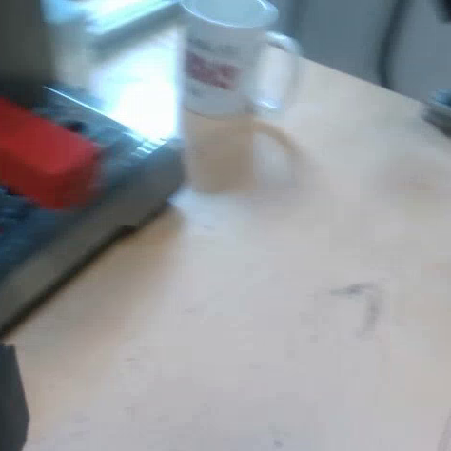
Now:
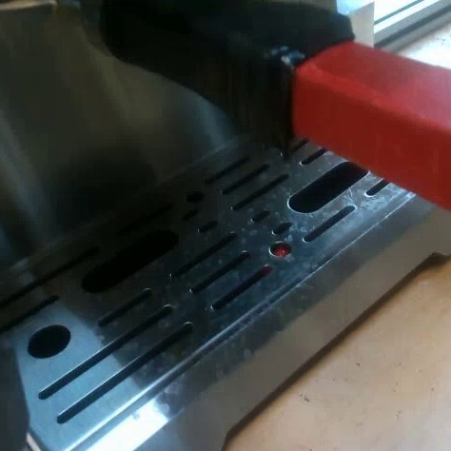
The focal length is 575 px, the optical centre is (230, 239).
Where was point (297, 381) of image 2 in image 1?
[10, 334]
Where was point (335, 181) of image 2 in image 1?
hidden
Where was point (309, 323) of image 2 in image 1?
[14, 286]
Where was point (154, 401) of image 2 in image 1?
out of view
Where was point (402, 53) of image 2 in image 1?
[119, 53]
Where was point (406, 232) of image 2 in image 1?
[97, 211]
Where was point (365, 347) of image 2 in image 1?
[69, 302]
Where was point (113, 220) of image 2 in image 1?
out of view
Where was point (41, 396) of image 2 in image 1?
out of view
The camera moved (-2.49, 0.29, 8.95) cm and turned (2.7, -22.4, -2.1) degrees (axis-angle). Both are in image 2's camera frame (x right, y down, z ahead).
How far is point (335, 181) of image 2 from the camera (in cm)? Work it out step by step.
Same point in image 1: hidden, so can't triangulate
Depth by eye ≈ 31.8 cm
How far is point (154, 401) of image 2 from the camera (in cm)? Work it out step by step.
Same point in image 1: out of view, so can't triangulate
Depth by eye ≈ 22.5 cm
